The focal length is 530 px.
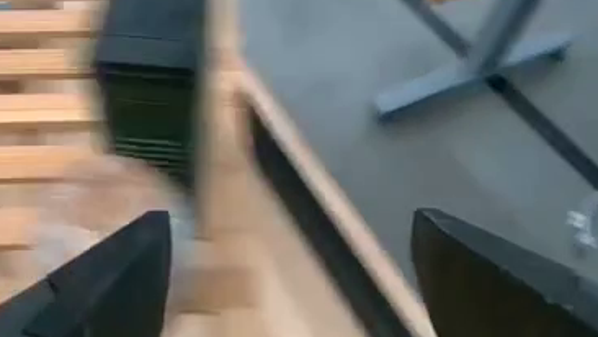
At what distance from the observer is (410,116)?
157.5 cm

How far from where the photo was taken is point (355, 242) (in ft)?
1.23

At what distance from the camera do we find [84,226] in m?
0.13

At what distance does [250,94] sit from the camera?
16.96 inches

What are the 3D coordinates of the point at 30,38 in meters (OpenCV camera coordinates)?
(-0.126, -0.061, 0.235)

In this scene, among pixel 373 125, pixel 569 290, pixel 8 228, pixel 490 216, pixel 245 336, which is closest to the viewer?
pixel 569 290

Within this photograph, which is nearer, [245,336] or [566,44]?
[245,336]

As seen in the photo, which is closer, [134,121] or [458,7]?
[134,121]

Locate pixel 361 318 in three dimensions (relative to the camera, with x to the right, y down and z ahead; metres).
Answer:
(0.040, 0.098, 0.358)

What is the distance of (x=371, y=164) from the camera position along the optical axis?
1461 millimetres

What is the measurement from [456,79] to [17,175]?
1.56m

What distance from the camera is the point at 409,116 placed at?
1.57 m

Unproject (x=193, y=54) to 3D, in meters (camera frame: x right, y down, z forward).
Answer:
(-0.026, -0.028, 0.127)

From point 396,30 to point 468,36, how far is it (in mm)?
241

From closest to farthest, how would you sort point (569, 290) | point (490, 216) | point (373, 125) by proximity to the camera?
point (569, 290) < point (490, 216) < point (373, 125)

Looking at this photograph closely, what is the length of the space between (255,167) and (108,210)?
284 mm

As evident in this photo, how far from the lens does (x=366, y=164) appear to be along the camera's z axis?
4.787 ft

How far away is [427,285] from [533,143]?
1.62 metres

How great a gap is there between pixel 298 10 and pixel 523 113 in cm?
77.6

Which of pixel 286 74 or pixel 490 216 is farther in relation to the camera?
pixel 286 74

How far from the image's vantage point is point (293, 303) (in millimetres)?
357

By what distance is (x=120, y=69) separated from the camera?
12.3 centimetres

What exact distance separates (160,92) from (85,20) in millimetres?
146
